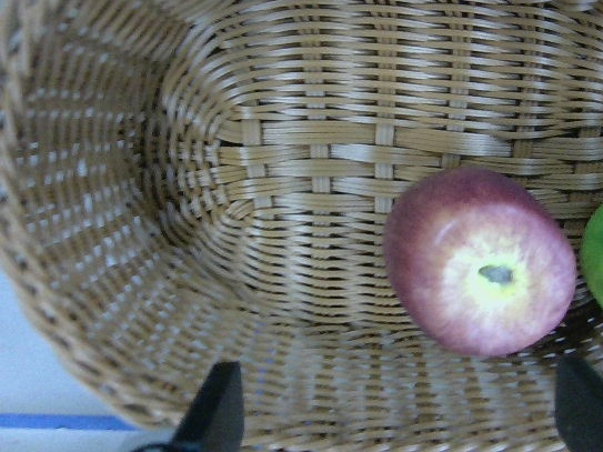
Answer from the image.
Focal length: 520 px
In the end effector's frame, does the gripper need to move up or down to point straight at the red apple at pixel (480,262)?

Up.

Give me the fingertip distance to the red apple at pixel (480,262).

4.9 cm.

